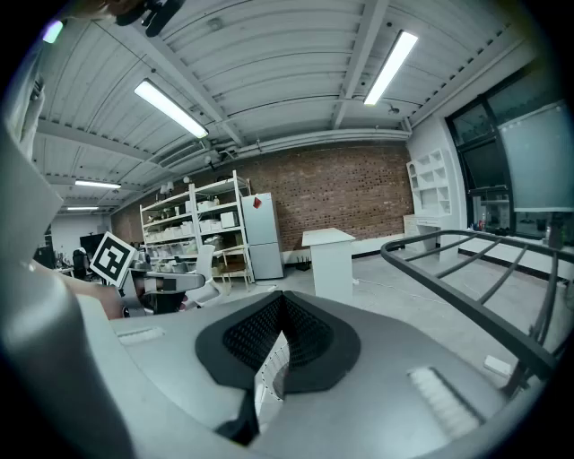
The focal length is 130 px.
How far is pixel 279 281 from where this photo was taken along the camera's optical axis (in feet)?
7.256

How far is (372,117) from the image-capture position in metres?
2.059

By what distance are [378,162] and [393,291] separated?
2.575 m

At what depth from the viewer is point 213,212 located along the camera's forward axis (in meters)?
2.622

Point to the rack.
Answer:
(465, 261)

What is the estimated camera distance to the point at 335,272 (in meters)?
1.431

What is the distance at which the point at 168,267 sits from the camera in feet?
7.704

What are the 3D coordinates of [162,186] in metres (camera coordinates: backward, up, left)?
(-2.362, 0.858, 2.725)

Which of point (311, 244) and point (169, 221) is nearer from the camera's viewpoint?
point (311, 244)

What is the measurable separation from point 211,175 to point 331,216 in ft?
9.465

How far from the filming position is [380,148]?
2.412 metres

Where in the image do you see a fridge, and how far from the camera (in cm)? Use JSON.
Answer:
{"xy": [261, 236], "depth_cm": 221.8}

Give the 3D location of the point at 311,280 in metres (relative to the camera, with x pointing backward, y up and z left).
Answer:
(-2.074, -0.893, -0.441)

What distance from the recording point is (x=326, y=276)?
56.99 inches

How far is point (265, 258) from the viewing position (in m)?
2.242

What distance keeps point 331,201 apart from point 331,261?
61.60 inches

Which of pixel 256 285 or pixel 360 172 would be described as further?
pixel 360 172

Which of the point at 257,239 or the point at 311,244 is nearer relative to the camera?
the point at 311,244

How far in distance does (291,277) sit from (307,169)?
2124mm
